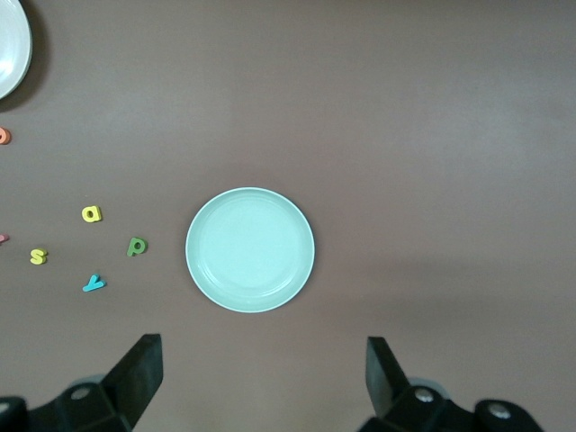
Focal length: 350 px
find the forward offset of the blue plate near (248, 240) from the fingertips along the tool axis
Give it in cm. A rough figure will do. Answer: 39 cm
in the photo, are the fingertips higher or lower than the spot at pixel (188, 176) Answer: lower
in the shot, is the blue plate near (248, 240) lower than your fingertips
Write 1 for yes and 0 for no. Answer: 0
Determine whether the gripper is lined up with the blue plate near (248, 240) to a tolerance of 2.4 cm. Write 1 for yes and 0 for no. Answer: 0
